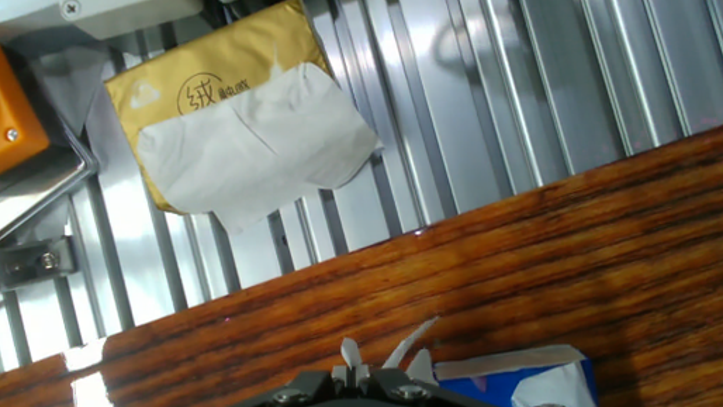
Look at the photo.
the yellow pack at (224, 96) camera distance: 384 mm
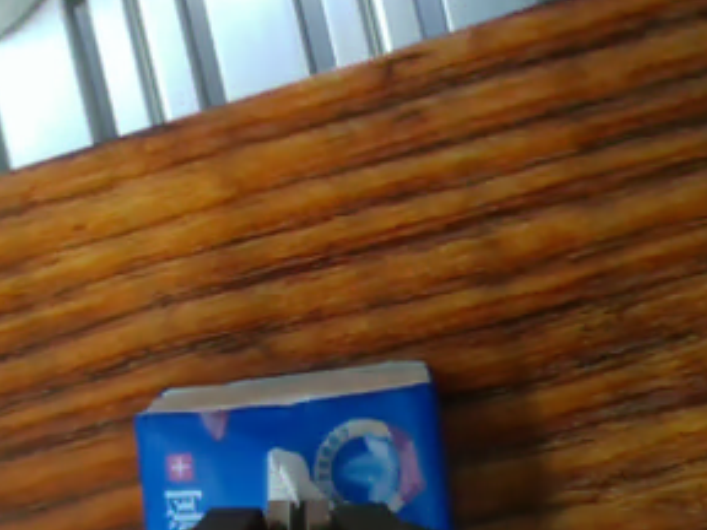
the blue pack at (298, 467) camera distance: 334 mm
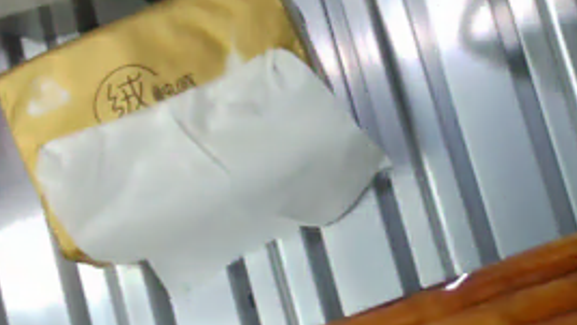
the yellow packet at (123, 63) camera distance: 429 mm
